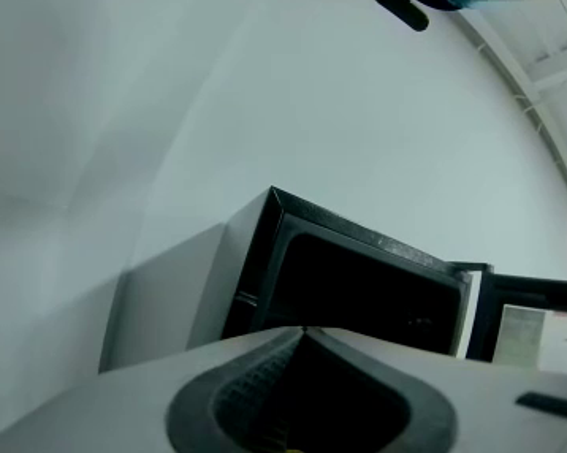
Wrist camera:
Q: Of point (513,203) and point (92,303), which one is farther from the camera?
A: Point (513,203)
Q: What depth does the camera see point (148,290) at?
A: About 46.0 centimetres
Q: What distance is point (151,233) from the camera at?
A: About 47.0 centimetres
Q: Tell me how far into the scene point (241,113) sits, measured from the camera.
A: About 55.9 centimetres
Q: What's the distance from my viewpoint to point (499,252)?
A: About 101.2 centimetres
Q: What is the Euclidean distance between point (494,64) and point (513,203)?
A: About 125.3 centimetres
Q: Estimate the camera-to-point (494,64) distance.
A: About 129.1 centimetres
